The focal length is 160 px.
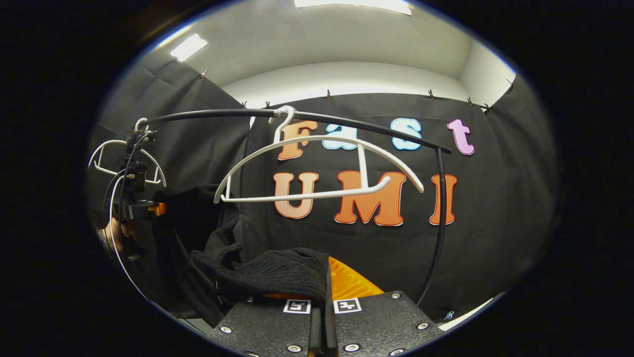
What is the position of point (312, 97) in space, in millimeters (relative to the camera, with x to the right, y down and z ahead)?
(-43, -771, 1115)

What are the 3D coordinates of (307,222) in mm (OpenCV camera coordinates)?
(-63, 271, 906)

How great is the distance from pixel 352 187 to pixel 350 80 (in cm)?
113.3

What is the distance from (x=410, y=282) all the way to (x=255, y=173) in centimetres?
131.7

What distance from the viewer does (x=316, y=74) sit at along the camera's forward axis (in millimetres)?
1269

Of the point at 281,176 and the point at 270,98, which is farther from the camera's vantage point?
the point at 270,98

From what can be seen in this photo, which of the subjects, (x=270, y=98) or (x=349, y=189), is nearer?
(x=349, y=189)

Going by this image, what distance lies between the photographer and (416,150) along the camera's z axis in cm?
77.3

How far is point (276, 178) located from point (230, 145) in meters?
0.444

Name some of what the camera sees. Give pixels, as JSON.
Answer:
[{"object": "white hanger", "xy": [317, 168]}]

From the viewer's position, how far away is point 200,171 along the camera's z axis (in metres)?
0.784

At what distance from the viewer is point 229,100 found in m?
0.915

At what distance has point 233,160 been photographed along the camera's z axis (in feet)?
3.347

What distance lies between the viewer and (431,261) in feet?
2.031

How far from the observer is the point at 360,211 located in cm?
81.8

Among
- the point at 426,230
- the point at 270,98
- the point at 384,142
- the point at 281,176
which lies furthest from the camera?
the point at 270,98

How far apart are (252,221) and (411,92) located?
1.644 m

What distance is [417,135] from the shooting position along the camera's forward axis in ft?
2.506
